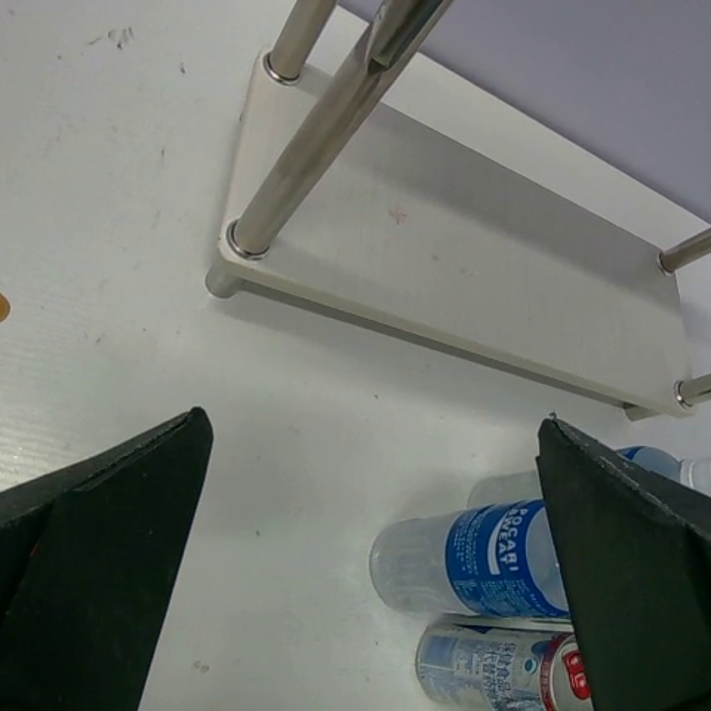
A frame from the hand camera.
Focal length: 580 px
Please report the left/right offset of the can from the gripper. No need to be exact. 6 cm to the right
